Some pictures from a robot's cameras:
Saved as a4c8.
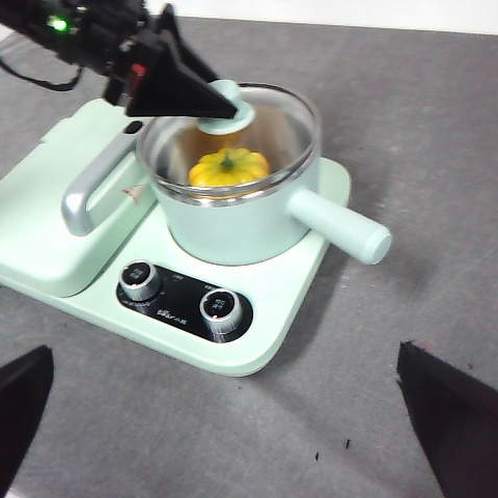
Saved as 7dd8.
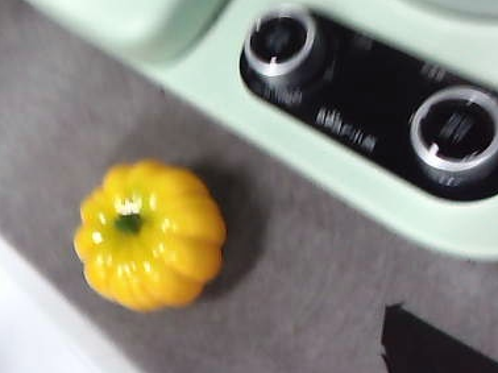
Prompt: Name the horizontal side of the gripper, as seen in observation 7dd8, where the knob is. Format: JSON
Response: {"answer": "right"}

